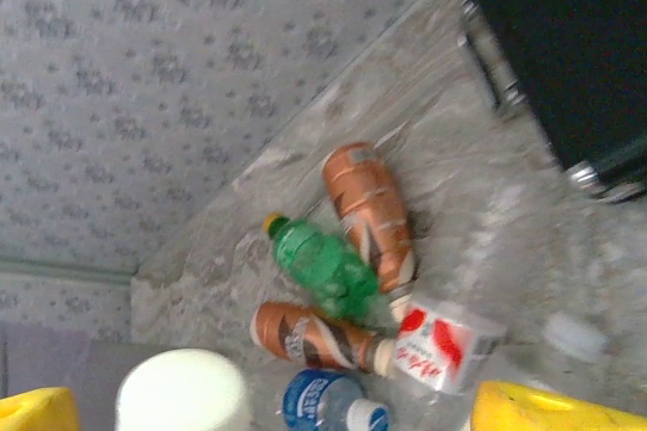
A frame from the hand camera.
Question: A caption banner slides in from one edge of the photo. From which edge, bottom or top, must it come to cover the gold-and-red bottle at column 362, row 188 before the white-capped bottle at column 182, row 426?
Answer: top

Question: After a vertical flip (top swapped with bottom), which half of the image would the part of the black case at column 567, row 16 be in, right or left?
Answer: right

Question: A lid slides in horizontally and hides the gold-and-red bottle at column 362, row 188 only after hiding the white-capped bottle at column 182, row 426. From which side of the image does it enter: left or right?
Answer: left

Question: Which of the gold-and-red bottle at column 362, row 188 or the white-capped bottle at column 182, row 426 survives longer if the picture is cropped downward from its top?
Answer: the white-capped bottle

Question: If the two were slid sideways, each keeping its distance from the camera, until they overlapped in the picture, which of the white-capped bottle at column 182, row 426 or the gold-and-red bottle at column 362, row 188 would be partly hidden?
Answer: the gold-and-red bottle

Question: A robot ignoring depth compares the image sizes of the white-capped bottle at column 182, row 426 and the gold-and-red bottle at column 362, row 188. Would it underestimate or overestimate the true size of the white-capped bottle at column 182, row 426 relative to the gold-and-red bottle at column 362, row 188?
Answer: overestimate

